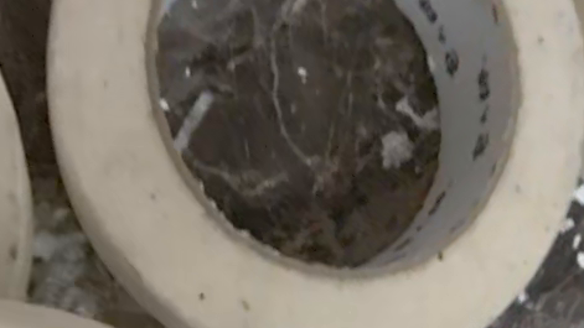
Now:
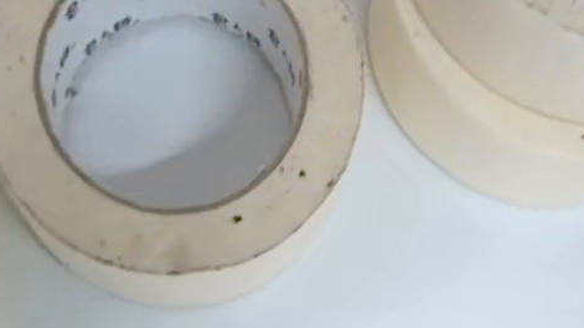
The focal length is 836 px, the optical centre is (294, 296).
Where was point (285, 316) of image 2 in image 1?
out of view
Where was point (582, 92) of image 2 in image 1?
out of view
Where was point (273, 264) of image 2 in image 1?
out of view
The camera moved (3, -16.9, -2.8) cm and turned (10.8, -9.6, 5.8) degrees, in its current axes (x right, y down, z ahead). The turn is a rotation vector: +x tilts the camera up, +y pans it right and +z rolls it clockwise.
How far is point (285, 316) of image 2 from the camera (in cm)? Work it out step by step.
Match in image 1: out of view, so can't triangulate
Estimated depth: about 27.3 cm
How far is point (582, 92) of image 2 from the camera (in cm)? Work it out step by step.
Match in image 1: out of view, so can't triangulate
Estimated depth: about 23.6 cm
